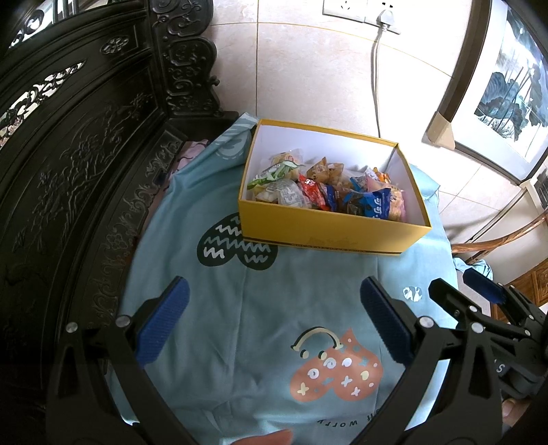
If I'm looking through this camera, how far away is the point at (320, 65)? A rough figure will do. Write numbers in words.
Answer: Three hundred seventy-two millimetres
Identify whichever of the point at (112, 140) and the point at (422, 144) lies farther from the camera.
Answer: The point at (422, 144)
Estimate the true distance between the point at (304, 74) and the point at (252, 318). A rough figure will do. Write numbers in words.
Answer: Five hundred nine millimetres
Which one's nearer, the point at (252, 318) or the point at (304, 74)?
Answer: The point at (252, 318)
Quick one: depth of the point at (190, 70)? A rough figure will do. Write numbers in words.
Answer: Three hundred thirty-two millimetres
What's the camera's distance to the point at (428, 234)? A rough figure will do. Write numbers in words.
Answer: Four hundred fifteen millimetres
